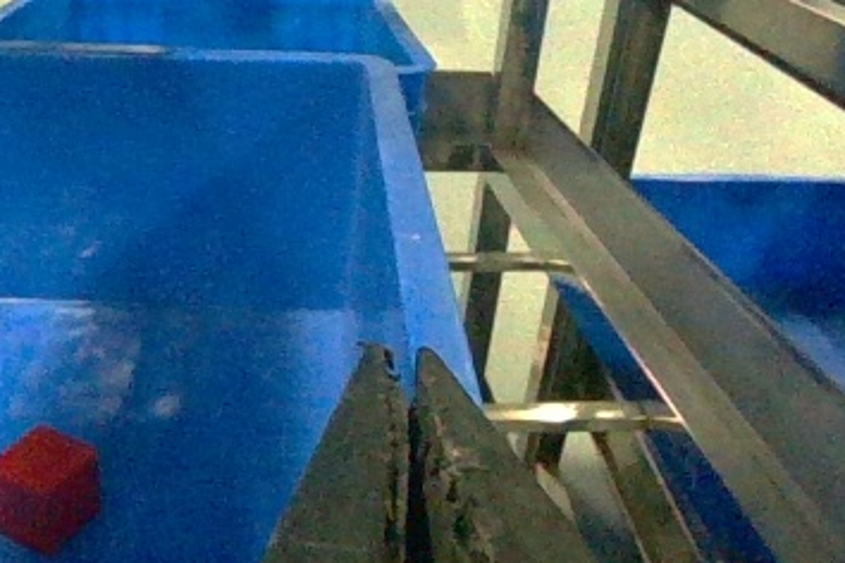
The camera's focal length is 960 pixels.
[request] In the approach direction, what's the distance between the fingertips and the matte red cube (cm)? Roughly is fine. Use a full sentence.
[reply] The axial distance from the jaws to the matte red cube is 21 cm.
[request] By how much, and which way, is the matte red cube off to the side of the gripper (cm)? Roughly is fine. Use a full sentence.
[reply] Measured left/right from the fingertips, the matte red cube sits 13 cm left.
